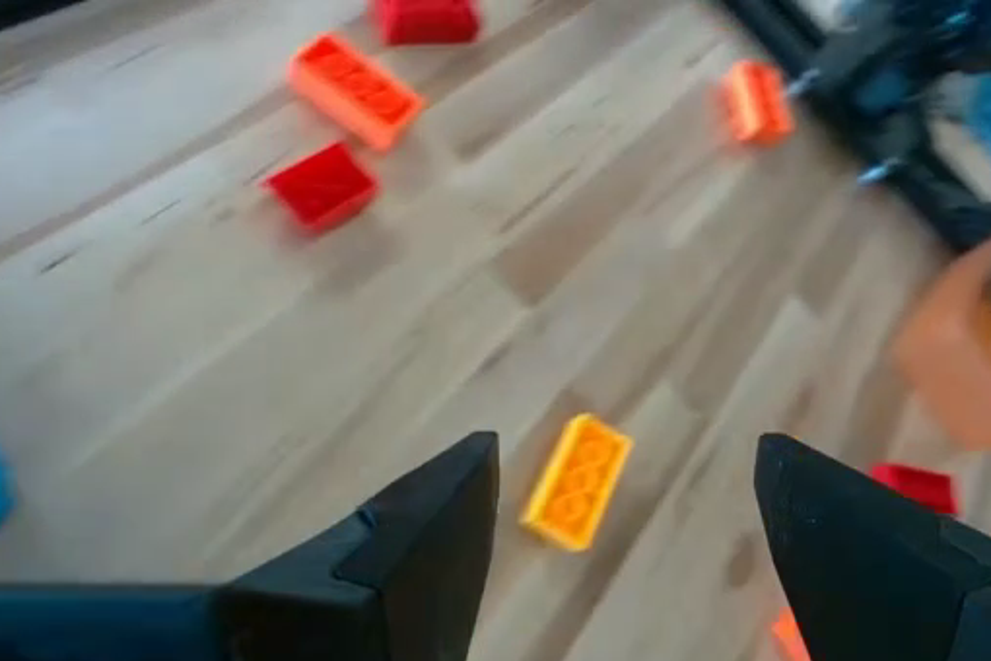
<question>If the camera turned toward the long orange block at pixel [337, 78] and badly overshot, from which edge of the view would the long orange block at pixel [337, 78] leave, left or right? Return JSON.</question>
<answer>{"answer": "right"}</answer>
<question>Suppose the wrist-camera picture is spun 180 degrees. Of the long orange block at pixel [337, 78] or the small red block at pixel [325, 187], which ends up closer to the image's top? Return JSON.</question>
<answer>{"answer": "the small red block"}</answer>
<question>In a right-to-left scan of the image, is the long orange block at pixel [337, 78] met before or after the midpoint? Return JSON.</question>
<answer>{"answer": "after"}</answer>
